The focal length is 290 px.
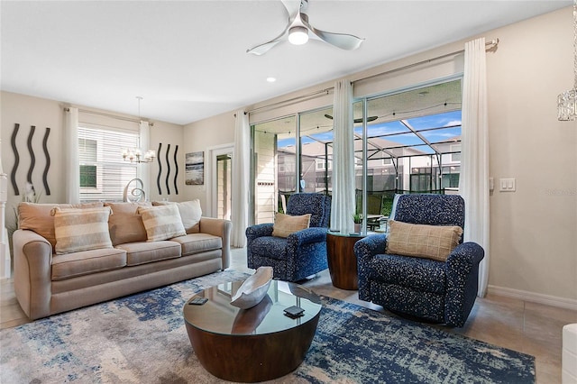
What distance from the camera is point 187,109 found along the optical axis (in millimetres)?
5617

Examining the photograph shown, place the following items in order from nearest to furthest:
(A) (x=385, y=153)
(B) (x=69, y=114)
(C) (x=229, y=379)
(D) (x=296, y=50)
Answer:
(C) (x=229, y=379) < (D) (x=296, y=50) < (A) (x=385, y=153) < (B) (x=69, y=114)

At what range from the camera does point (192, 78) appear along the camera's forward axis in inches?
163

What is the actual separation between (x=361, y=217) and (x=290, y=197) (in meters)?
1.00

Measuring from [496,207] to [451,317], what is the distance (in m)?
1.48

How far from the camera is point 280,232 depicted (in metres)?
3.58

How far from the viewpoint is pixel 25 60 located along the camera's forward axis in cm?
350

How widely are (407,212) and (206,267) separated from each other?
2407mm

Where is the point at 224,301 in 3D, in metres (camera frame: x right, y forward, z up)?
(-0.43, 1.92, -0.72)

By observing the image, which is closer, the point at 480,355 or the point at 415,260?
the point at 480,355

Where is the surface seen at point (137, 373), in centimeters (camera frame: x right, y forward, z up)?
(-86, 165, -103)

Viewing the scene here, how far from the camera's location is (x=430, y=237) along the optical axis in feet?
8.00

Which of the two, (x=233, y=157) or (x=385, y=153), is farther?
(x=233, y=157)

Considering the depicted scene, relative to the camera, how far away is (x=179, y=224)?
3.66m

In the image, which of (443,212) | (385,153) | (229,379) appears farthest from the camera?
(385,153)

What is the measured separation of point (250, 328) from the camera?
1542mm

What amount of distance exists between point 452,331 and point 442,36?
2.81 metres

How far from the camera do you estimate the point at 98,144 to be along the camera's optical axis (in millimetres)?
5562

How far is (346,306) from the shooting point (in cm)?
261

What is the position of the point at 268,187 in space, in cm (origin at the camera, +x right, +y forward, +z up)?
(-38, 543, 9)

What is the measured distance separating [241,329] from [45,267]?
1.92m

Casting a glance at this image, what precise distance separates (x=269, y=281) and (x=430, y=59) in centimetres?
302
